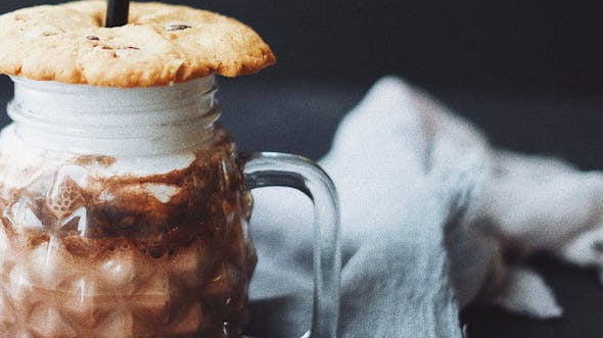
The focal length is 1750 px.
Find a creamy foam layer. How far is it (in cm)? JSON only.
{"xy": [114, 123], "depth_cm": 56.6}
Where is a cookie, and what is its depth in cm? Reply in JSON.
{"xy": [114, 49], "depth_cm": 55.4}
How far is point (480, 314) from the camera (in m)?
0.712
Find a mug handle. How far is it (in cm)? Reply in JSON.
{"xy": [323, 270], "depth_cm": 61.2}
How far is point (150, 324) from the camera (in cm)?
57.2
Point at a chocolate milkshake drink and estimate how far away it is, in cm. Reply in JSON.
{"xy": [131, 204], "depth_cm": 56.4}
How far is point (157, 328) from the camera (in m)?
0.573
